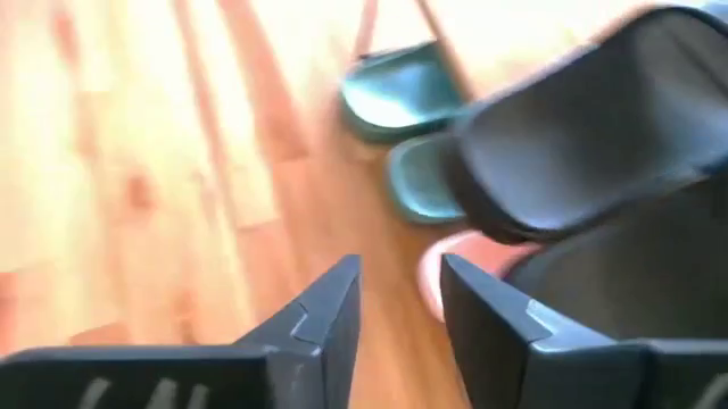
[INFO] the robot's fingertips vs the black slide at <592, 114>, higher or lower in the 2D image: Lower
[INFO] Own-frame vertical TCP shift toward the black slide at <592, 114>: Up
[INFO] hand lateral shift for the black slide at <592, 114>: 112 mm to the right
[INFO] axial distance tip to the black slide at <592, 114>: 113 mm
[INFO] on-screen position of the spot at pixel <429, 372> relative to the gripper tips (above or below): Below
